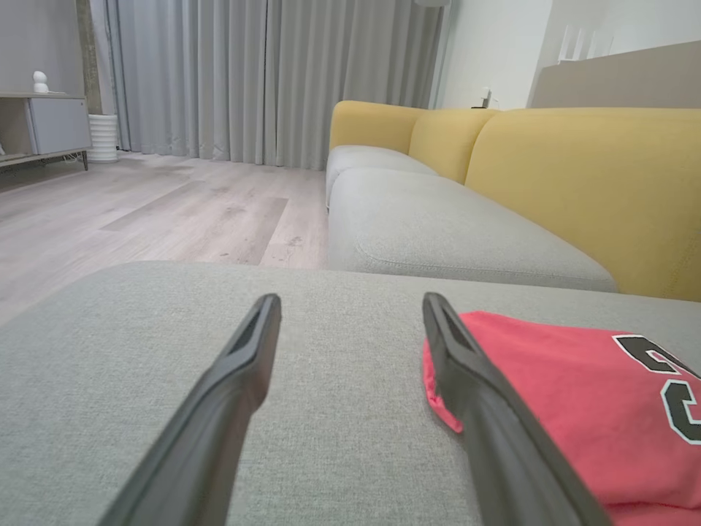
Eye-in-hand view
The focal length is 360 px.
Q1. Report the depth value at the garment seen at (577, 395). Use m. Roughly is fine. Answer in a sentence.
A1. Its depth is about 0.23 metres.

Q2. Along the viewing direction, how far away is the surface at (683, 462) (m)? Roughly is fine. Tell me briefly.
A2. Looks like 0.20 metres.

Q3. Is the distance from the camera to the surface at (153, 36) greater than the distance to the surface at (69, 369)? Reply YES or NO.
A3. YES

